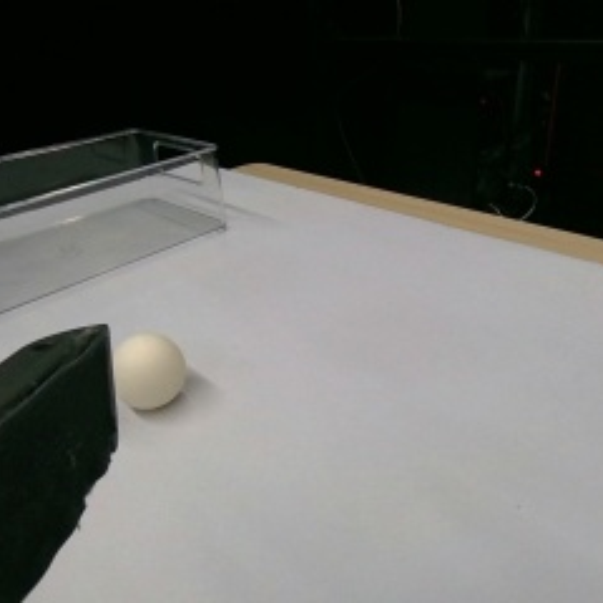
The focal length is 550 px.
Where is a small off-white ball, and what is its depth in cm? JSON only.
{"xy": [146, 358], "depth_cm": 27.7}
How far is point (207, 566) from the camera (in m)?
0.211
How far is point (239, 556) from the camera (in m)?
0.215
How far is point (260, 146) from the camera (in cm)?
122.7
